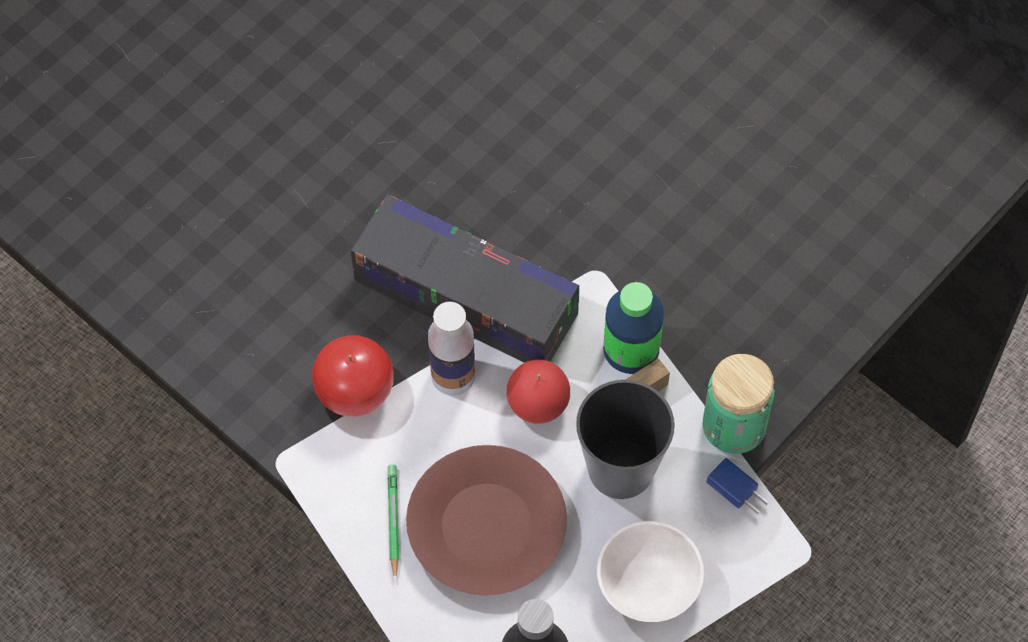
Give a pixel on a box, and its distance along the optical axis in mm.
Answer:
(466,277), 2338 mm

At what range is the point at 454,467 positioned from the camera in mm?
2306

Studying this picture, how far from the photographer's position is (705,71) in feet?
8.252

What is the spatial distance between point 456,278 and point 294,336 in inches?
6.95

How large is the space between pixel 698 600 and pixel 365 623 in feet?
3.162

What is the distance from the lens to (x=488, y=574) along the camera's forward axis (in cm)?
226.6

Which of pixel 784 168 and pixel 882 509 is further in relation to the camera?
pixel 882 509

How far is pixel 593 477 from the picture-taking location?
2.281m

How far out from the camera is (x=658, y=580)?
2.267 meters

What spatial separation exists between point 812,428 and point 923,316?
0.937 ft

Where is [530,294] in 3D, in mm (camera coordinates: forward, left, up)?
(2330, -16, 26)

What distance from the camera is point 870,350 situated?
7.799 feet

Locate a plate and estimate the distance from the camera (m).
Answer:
(486, 520), 2.294 m

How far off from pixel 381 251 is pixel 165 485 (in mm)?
984

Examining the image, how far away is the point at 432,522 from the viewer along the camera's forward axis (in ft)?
7.507

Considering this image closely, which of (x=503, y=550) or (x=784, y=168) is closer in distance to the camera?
(x=503, y=550)

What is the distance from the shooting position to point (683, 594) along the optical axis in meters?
2.254

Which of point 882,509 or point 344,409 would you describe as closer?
point 344,409

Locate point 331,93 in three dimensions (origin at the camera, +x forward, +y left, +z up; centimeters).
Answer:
(250.5, 18.9, 23.5)
